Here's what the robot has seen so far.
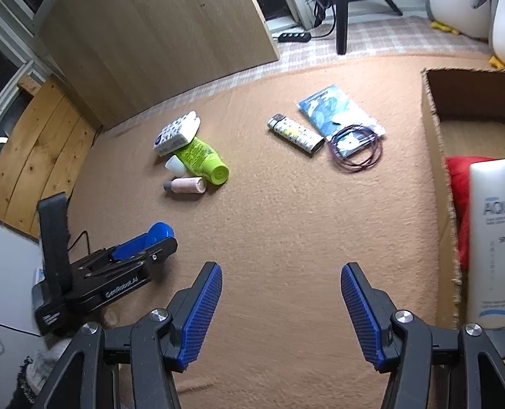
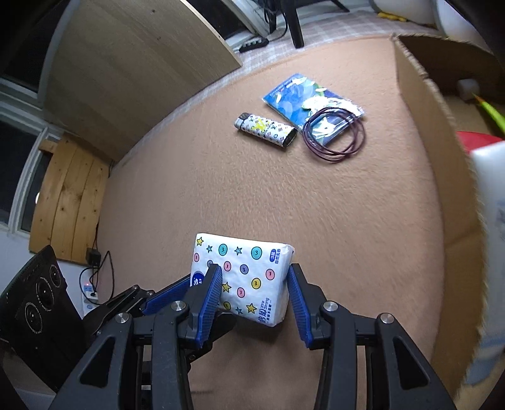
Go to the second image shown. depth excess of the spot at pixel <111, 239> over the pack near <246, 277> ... 28.7cm
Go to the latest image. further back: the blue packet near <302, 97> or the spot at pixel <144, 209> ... the spot at pixel <144, 209>
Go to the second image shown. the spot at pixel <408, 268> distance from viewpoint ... 9.9cm
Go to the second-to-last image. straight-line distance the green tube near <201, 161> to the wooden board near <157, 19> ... 32.0cm
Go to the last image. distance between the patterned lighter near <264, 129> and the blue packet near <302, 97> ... 5.6cm
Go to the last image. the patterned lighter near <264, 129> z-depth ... 18.5cm
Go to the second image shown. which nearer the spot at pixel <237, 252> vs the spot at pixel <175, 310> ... the spot at pixel <175, 310>
